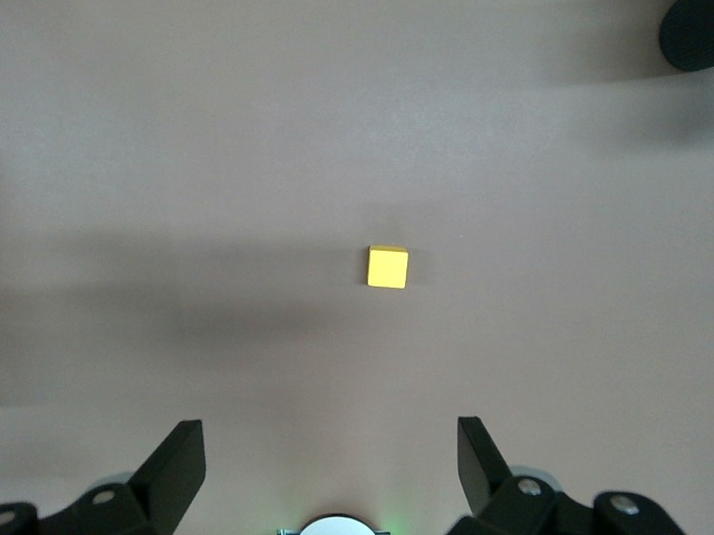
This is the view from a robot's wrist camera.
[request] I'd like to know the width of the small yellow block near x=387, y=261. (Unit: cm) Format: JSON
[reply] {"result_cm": 5.0}
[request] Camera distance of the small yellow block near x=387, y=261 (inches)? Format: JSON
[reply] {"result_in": 22.4}
